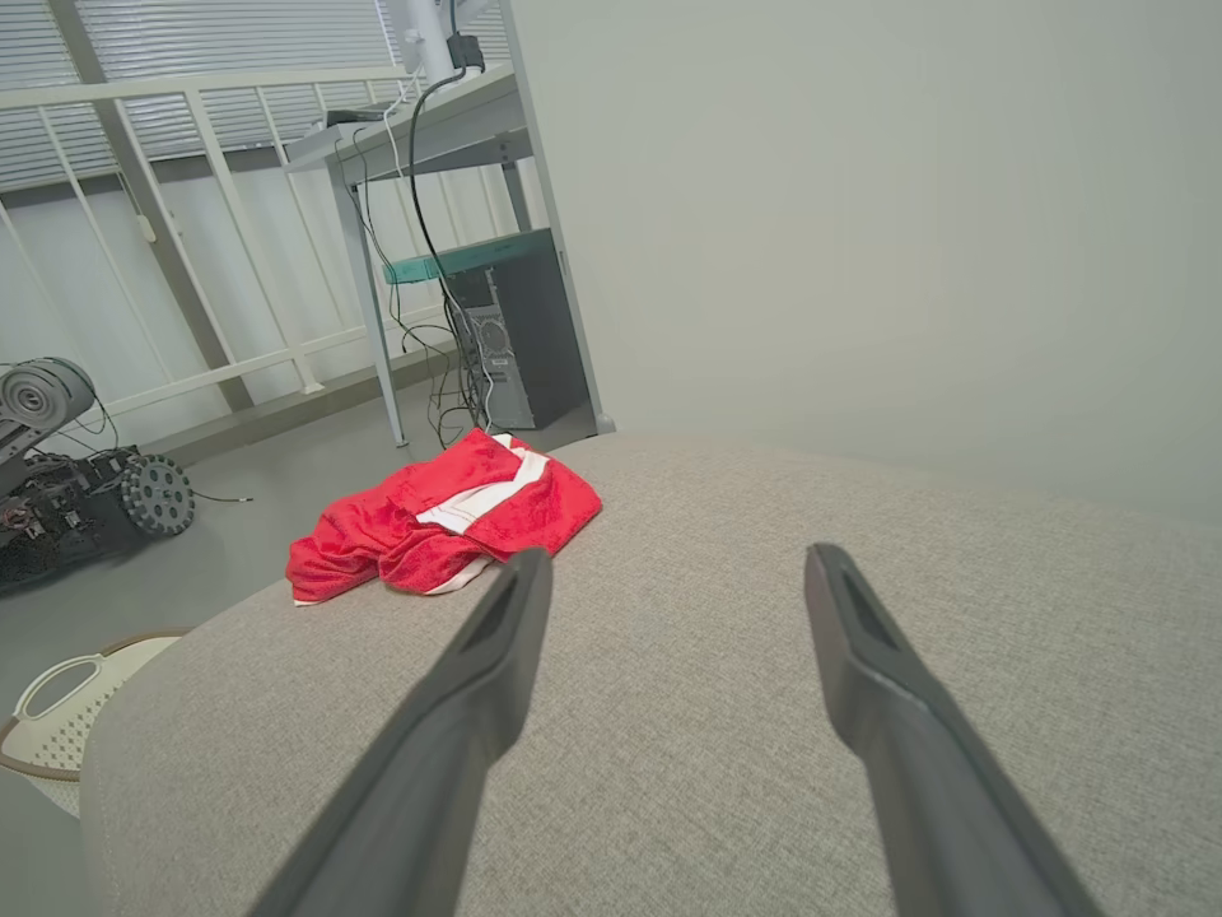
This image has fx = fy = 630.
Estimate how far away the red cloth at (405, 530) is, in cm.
42.5
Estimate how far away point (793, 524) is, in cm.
38.0
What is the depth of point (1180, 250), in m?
0.486
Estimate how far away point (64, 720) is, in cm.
67.9
